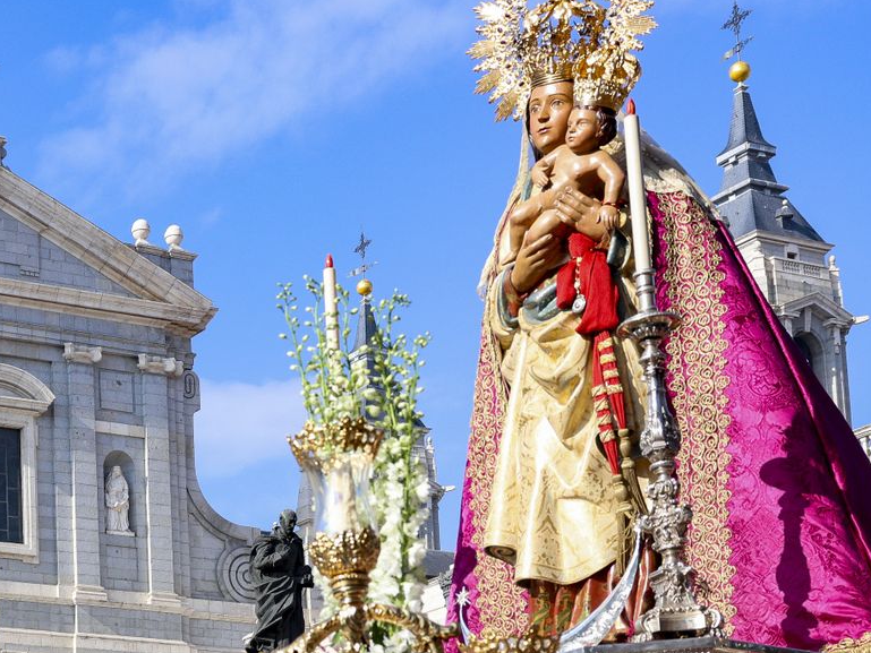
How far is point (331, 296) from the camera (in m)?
7.686
